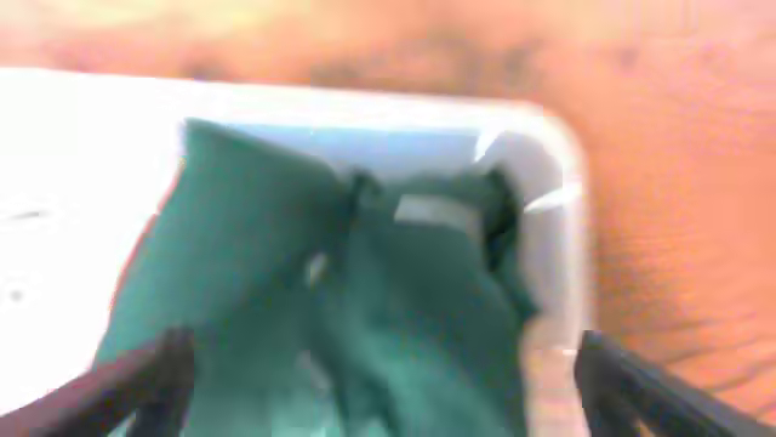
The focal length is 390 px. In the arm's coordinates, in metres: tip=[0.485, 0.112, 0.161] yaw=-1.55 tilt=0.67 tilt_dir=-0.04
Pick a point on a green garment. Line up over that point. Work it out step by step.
Green garment: pixel (363, 279)
Where the gripper would land: (377, 345)
Gap right in the picture: about -0.006 m
Gap up in the picture: about 0.025 m
Picture right, in the arm's axes = (cos(yaw), sin(yaw)) = (cos(-1.55), sin(-1.55)) = (0.021, -1.000)
Picture up, in the arm's axes = (-sin(yaw), cos(yaw)) = (1.000, 0.021)
Move = gap right * picture right + gap up * picture up = -0.006 * (0.021, -1.000) + 0.025 * (1.000, 0.021) = (0.025, 0.007) m
New position = tip + move = (0.485, 0.112) + (0.025, 0.007) = (0.510, 0.119) m
Distance to move = sqrt(0.025^2 + 0.007^2) = 0.026 m
Already lined up (within 0.02 m)? 0.026 >= 0.02, so no
